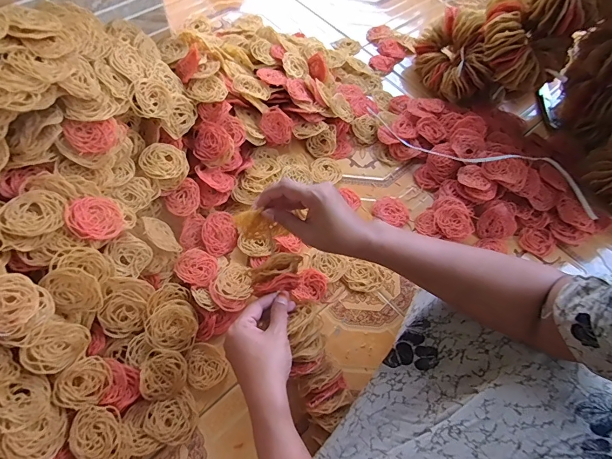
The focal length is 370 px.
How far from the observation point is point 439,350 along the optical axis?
1.448 ft

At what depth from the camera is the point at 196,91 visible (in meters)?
0.593

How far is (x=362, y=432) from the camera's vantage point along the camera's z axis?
417 mm

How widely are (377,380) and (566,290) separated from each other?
22.2cm

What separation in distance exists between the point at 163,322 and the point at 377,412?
290 mm

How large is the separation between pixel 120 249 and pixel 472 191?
553mm

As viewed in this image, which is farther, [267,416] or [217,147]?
[217,147]

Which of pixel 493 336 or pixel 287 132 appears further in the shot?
pixel 287 132

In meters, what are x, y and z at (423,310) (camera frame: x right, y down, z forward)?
(0.152, 0.105, 0.476)

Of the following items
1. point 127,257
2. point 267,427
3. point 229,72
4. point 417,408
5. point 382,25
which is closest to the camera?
point 267,427

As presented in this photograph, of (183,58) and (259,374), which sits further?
(183,58)

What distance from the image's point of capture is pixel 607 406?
1.212 ft

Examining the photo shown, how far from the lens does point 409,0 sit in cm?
99.1

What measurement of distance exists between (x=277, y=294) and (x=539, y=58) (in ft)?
2.101

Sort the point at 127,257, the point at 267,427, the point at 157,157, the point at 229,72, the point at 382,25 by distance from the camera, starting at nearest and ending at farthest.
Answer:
the point at 267,427, the point at 127,257, the point at 157,157, the point at 229,72, the point at 382,25

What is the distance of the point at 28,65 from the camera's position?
0.421 m

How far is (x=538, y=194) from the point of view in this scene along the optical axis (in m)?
0.647

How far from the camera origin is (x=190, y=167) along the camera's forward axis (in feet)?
1.943

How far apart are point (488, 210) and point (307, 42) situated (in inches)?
19.67

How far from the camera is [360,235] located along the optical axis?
0.424 metres

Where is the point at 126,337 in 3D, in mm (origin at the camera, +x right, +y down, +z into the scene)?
(-235, 142, 484)

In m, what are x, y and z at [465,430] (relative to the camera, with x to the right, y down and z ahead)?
(0.163, 0.206, 0.376)

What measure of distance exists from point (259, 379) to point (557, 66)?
0.719 meters
